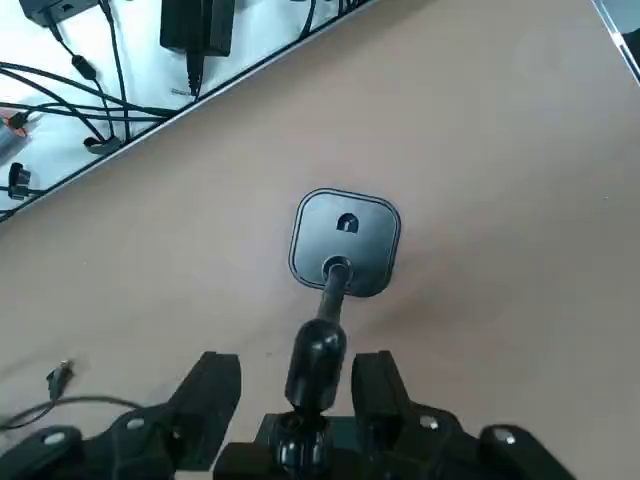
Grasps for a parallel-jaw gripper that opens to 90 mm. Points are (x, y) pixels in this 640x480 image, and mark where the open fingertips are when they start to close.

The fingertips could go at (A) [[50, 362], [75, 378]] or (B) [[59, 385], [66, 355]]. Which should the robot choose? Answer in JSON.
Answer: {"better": "A", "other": "finger_hits_object"}

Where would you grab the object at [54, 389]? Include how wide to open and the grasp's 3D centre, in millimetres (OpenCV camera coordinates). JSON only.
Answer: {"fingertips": [[40, 375], [78, 386]], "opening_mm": 53, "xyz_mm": [-344, 179, 501]}

